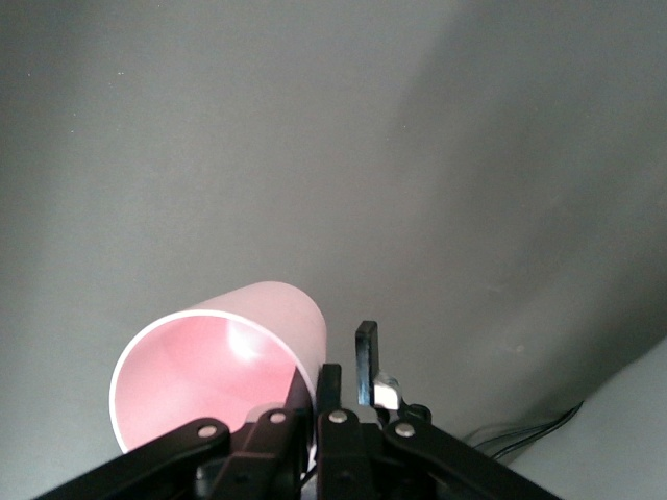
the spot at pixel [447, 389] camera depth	75.6 centimeters
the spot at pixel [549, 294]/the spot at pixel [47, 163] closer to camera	the spot at pixel [47, 163]
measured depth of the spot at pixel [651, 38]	47.7 centimeters
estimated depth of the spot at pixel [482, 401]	77.5 centimeters
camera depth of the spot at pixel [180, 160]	53.2 centimeters
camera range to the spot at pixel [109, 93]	48.9 centimeters
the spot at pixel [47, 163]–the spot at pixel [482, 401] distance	81.7 centimeters
